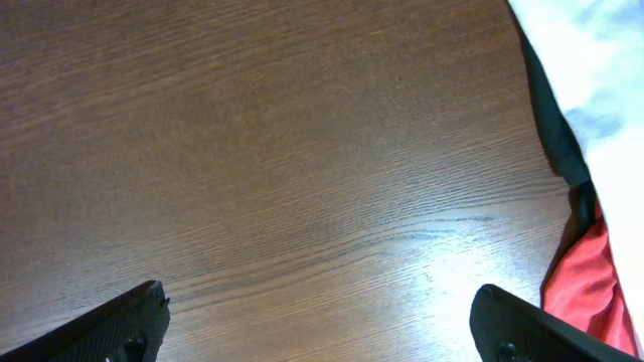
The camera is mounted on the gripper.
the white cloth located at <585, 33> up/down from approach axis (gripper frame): Up: 2.8 inches
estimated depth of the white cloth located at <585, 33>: 8.8 inches
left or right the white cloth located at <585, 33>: Right
